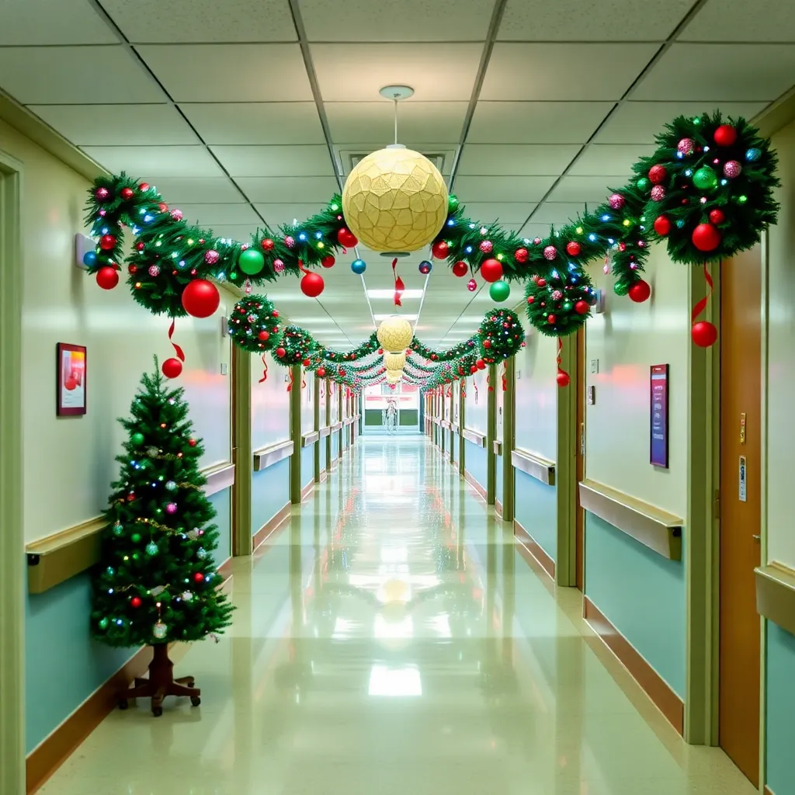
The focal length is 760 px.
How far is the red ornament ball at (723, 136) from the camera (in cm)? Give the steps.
Opposite edges: (713, 135), (737, 135)
Real span ≈ 7.9 cm
Span in pixels = 737 − 713 = 24 px
Distance from the camera = focal length × real span / span in pixels = 760 × 7.9 / 24 = 250.2 cm
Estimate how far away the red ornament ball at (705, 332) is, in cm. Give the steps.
Opposite edges: (703, 320), (703, 348)
Real span ≈ 10.4 cm
Span in pixels = 348 − 320 = 28 px
Distance from the camera = focal length × real span / span in pixels = 760 × 10.4 / 28 = 282.3 cm
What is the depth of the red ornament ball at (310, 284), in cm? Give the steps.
Opposite edges: (311, 271), (311, 297)
Real span ≈ 12.2 cm
Span in pixels = 297 − 271 = 26 px
Distance from the camera = focal length × real span / span in pixels = 760 × 12.2 / 26 = 356.6 cm
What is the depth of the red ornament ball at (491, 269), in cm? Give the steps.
Opposite edges: (491, 257), (491, 283)
Real span ≈ 11.5 cm
Span in pixels = 283 − 257 = 26 px
Distance from the camera = focal length × real span / span in pixels = 760 × 11.5 / 26 = 336.2 cm
